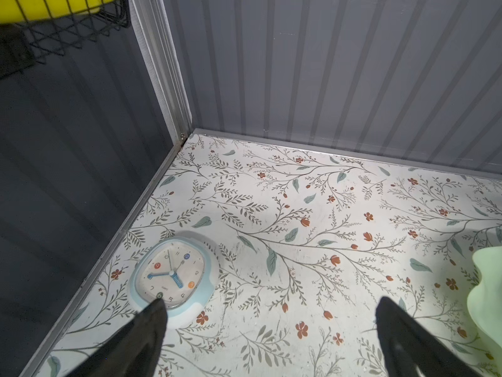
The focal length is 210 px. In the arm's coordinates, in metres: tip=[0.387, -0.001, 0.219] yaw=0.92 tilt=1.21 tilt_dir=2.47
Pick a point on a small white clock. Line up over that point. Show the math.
Small white clock: at (172, 277)
Spot straight below the gripper: (262, 364)
Offset right in the picture ≈ -0.115 m
Offset up in the picture ≈ 0.081 m
Picture right, in the arm's axes = (cos(yaw), sin(yaw)) = (cos(0.92), sin(0.92)) = (0.606, 0.796)
Picture up, in the arm's axes = (-sin(yaw), cos(yaw)) = (-0.796, 0.606)
Move = offset right × picture right + offset up × picture up = -0.115 × (0.606, 0.796) + 0.081 × (-0.796, 0.606) = (-0.134, -0.042) m
Target = tip + move = (0.387, -0.001) + (-0.134, -0.042) = (0.253, -0.043) m
Distance to move = √((-0.134)² + (-0.042)²) = 0.140 m
Lined up before moving (within 0.02 m)? 0.140 ≥ 0.02, so no
